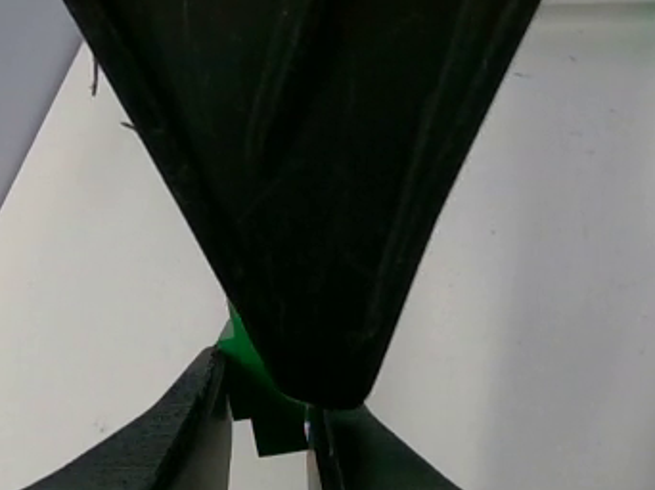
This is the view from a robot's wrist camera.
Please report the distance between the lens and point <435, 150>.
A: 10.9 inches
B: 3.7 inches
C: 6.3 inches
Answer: B
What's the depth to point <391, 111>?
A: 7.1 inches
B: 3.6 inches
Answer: B
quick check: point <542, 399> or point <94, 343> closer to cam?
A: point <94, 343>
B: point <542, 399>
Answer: B
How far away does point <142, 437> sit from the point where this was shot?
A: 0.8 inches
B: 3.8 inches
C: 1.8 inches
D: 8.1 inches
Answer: B
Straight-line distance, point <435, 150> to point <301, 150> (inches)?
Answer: 0.7 inches
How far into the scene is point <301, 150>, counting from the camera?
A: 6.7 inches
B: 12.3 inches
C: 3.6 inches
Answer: C
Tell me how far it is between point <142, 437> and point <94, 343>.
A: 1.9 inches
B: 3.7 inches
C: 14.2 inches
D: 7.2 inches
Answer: C
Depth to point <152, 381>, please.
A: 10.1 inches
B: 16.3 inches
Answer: B
